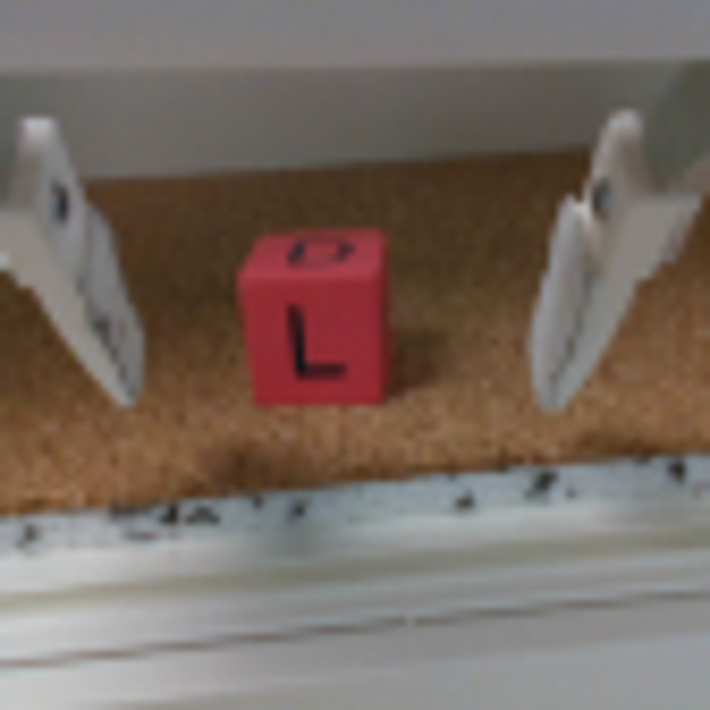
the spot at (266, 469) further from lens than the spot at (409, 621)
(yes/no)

Yes.

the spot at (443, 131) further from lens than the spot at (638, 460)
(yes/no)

Yes.

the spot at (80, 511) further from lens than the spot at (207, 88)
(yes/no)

No.

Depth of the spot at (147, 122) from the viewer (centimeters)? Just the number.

46.7

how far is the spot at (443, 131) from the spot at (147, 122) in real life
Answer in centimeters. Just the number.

15.7

